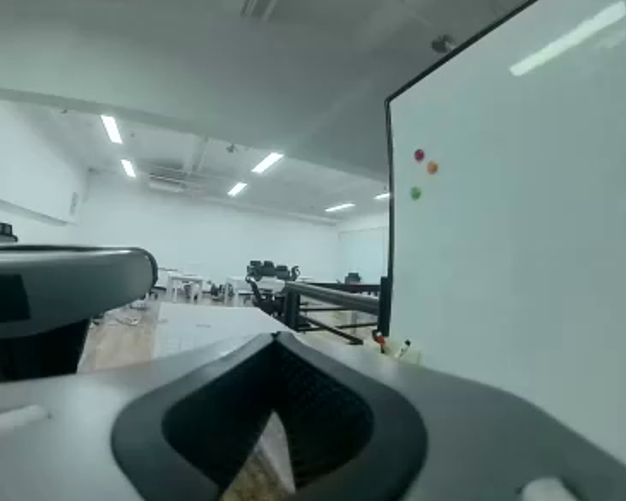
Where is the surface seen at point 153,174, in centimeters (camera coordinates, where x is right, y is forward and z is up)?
(-336.7, 469.0, 154.3)

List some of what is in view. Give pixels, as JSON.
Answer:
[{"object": "whiteboard", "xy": [597, 203]}]

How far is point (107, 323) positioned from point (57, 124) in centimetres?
343.0

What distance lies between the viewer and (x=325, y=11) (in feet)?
5.89

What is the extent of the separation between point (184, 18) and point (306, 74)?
49.48 inches

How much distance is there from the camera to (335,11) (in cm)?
179.7

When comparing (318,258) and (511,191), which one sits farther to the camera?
(318,258)

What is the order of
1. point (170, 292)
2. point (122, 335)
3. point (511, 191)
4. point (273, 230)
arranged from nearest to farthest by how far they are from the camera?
point (511, 191)
point (122, 335)
point (170, 292)
point (273, 230)

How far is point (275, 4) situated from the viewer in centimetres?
165.2

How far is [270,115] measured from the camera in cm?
198.4

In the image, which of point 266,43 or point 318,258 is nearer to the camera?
point 266,43

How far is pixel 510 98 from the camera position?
404mm

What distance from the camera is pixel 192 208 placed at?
17.155 ft

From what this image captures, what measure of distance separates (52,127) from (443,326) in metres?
5.50

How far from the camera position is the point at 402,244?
0.69 metres

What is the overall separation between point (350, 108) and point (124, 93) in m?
2.07

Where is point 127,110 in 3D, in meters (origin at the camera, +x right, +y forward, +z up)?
(-1.389, 1.471, 1.018)

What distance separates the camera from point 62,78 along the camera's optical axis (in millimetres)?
1158
